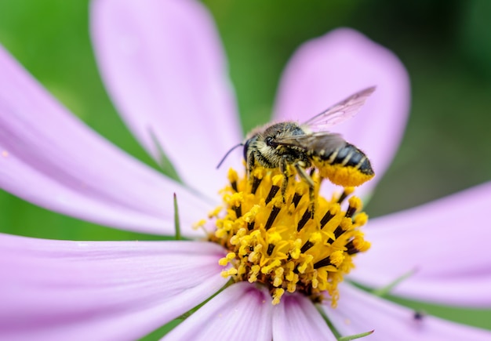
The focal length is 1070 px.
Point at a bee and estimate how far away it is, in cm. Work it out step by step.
Position in the image: (311, 146)
Edge pixels: (225, 156), (358, 148)
Size in the image = √((358 - 225)² + (156 - 148)²) = 133 px
Physical size ≈ 1.0 cm
Depth = focal length × physical size / size in the image = 1070 × 1.0 / 133 = 8.0 cm
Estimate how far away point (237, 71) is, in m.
0.136
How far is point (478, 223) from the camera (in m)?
0.103
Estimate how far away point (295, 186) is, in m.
0.086
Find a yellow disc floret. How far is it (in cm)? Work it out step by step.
Position in the image: (287, 235)
Edge pixels: (215, 210), (353, 255)
Size in the image = √((353 - 215)² + (255 - 210)²) = 145 px
Physical size ≈ 1.1 cm
Depth = focal length × physical size / size in the image = 1070 × 1.1 / 145 = 8.1 cm
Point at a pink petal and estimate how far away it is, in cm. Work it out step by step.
Position in the image: (343, 80)
Edge pixels: (300, 47), (401, 136)
Size in the image = √((401 - 300)² + (136 - 47)²) = 135 px
Physical size ≈ 1.5 cm
Depth = focal length × physical size / size in the image = 1070 × 1.5 / 135 = 11.9 cm
